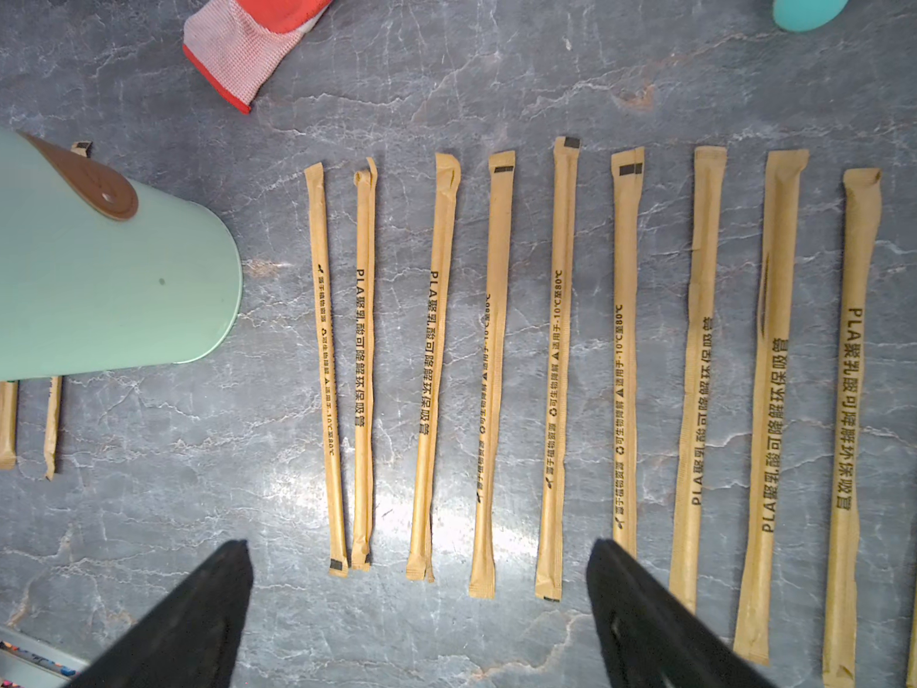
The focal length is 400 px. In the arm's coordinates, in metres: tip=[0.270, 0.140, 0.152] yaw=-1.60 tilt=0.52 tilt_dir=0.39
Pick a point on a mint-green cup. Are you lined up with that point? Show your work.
Mint-green cup: at (3, 284)
Spot straight below the gripper: (469, 437)
Offset right in the image ≈ -0.154 m
Offset up in the image ≈ 0.069 m
Image right, in the arm's axes = (cos(yaw), sin(yaw)) = (cos(-1.60), sin(-1.60)) = (-0.029, -1.000)
Image up, in the arm's axes = (-sin(yaw), cos(yaw)) = (1.000, -0.029)
Move = offset right · image right + offset up · image up = -0.154 · (-0.029, -1.000) + 0.069 · (1.000, -0.029) = (0.073, 0.152) m
New position = tip + move = (0.270, 0.140) + (0.073, 0.152) = (0.343, 0.292) m
Distance to move = √(0.073² + 0.152²) = 0.169 m
Lined up (within 0.02 m)? 0.169 ≥ 0.02, so no
